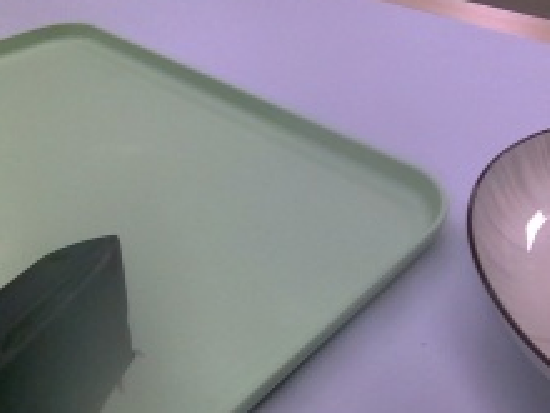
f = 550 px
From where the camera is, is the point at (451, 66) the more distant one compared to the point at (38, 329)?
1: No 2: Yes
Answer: 2: Yes
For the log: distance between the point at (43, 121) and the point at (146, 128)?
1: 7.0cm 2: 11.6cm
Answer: 1: 7.0cm
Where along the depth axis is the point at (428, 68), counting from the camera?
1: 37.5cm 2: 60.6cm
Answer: 1: 37.5cm
